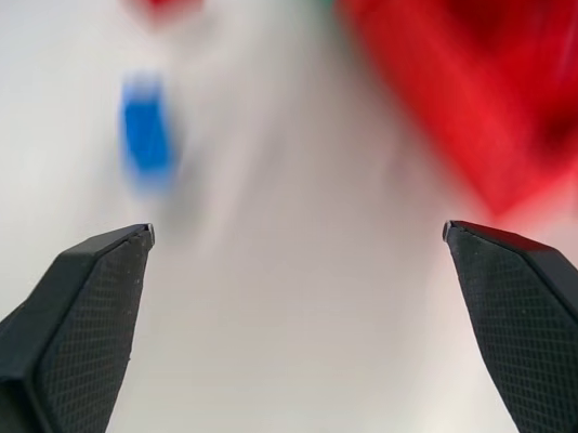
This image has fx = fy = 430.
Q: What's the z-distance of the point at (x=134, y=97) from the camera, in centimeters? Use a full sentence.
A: The point at (x=134, y=97) has a depth from the camera of 17.1 cm.
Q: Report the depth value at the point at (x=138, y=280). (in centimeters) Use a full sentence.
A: The estimated depth of the point at (x=138, y=280) from the camera is 9.3 cm.
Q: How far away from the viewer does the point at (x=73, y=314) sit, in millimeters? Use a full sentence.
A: Along the camera's viewing axis, the point at (x=73, y=314) is 63 mm out.
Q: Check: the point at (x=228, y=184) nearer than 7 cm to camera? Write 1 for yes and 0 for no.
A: 0
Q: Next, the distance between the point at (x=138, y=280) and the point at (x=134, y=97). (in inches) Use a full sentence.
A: Measured in 3D, the distance from the point at (x=138, y=280) to the point at (x=134, y=97) is 4.1 in.
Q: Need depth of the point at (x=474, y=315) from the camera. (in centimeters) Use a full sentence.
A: Seen from the camera, the point at (x=474, y=315) lies at a depth of 9.2 cm.
